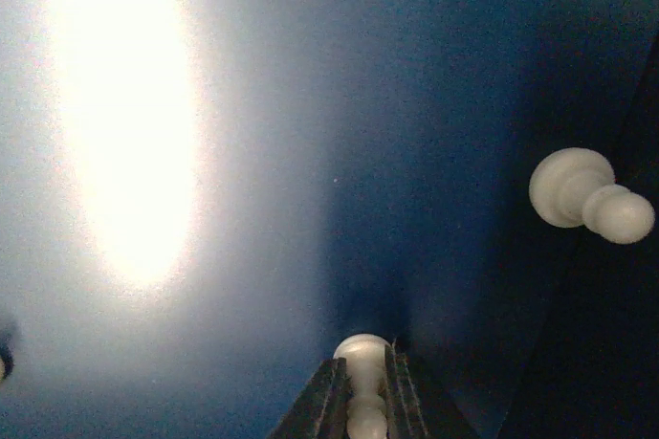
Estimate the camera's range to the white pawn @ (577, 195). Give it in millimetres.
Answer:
73 mm.
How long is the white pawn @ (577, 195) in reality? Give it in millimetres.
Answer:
22 mm.
